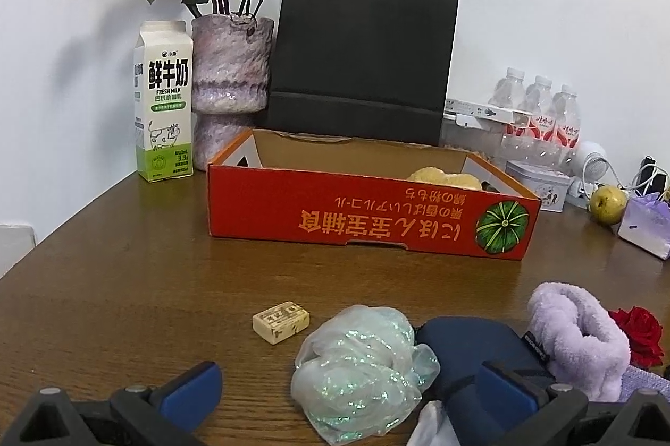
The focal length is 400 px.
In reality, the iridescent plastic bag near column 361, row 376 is 6 cm wide.
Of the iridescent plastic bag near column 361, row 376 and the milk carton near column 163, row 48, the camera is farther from the milk carton.
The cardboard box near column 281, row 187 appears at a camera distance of 34 cm.
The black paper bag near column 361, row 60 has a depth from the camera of 51 cm.
